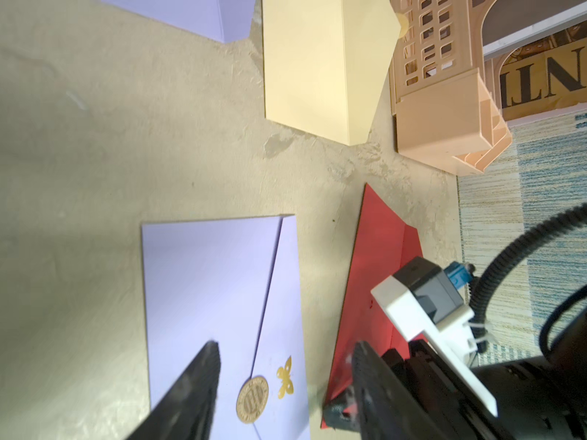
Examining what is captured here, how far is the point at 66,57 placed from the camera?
4.10 inches

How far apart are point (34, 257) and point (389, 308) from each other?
18.4 centimetres

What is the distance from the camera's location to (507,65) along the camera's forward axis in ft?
1.41

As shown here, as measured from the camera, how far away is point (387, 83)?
326 mm

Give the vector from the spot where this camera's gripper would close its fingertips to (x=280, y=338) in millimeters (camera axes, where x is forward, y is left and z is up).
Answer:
(86, 8, -33)

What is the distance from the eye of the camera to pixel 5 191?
3.59 inches

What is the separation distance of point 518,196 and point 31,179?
72.4 cm

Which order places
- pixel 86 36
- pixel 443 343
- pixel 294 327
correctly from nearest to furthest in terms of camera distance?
1. pixel 86 36
2. pixel 443 343
3. pixel 294 327

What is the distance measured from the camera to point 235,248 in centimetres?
15.9

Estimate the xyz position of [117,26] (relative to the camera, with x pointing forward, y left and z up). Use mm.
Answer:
(117, 87, 89)

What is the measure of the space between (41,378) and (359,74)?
1.001ft

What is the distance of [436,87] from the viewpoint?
11.48 inches

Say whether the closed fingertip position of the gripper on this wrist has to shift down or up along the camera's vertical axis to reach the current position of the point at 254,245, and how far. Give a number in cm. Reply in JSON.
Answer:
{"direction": "up", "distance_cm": 3.2}

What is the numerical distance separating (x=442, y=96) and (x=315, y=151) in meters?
0.19

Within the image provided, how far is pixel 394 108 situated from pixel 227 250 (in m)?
0.29

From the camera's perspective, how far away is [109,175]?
0.11m

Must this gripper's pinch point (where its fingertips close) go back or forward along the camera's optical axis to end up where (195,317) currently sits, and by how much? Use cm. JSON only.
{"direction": "forward", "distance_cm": 4.3}

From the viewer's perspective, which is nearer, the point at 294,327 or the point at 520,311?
the point at 294,327

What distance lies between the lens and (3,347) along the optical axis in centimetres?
9.0

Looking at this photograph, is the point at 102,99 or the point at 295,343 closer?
the point at 102,99

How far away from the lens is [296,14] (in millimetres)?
207

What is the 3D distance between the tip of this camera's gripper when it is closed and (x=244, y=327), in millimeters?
74

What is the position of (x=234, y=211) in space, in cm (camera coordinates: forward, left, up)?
(16.0, 3.9, 0.6)

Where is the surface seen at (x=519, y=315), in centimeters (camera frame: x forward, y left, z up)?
(54.3, -48.6, -19.3)

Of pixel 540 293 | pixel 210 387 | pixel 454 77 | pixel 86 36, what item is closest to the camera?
pixel 210 387

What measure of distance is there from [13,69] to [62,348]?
107mm
